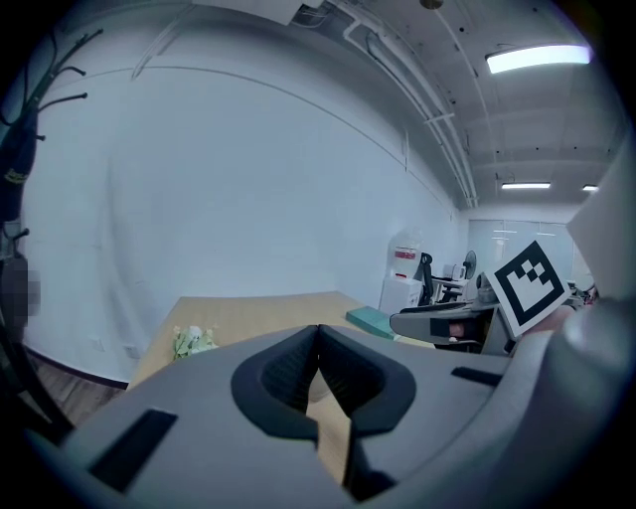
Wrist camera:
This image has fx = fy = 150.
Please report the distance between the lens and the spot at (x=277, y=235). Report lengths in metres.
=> It's roughly 0.926m from the lens.
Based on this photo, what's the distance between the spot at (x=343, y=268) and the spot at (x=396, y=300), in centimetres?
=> I get 74.1cm.
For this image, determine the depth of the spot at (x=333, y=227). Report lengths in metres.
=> Close to 1.147m.
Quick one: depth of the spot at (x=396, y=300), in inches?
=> 57.0in, roughly.
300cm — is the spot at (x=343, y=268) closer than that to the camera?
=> yes
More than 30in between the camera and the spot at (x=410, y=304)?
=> yes
